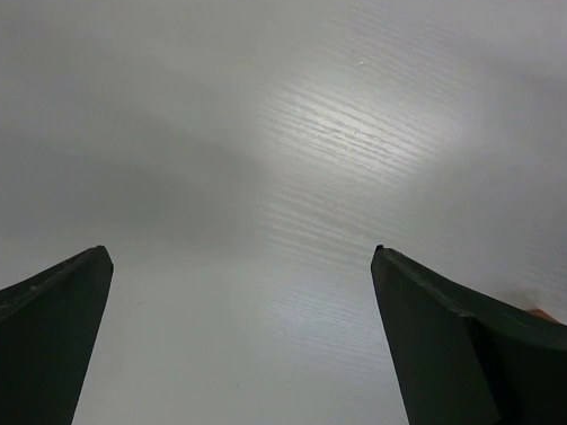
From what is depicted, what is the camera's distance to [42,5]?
21.0 centimetres

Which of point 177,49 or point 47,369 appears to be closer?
point 47,369

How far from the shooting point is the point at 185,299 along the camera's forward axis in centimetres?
26.5

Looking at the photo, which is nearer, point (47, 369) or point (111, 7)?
point (47, 369)

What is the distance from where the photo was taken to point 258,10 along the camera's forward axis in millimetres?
227

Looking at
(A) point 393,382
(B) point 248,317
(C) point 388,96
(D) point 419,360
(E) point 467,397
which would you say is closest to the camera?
(E) point 467,397

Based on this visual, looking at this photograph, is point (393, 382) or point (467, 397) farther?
point (393, 382)

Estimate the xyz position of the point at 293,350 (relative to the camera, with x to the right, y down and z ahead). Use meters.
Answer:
(0.006, 0.088, 0.287)

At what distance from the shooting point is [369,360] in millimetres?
299

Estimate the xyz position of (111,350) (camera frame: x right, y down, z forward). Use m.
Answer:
(-0.106, 0.084, 0.266)

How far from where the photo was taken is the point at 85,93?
224 mm

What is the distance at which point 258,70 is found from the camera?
0.235 meters

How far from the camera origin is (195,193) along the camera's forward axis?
24.8 cm

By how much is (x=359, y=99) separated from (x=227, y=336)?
16.3 centimetres

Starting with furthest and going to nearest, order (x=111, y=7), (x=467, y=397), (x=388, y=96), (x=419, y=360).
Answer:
(x=388, y=96) → (x=111, y=7) → (x=419, y=360) → (x=467, y=397)

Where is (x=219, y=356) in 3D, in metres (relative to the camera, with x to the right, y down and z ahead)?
(-0.041, 0.091, 0.279)

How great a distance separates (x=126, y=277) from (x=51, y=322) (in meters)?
0.156

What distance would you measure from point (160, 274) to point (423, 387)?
18.4cm

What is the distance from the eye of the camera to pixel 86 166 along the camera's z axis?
0.234 m

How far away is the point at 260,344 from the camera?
282 mm

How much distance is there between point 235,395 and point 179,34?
0.223m

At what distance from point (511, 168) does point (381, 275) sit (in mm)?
181

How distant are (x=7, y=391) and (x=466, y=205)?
0.848ft
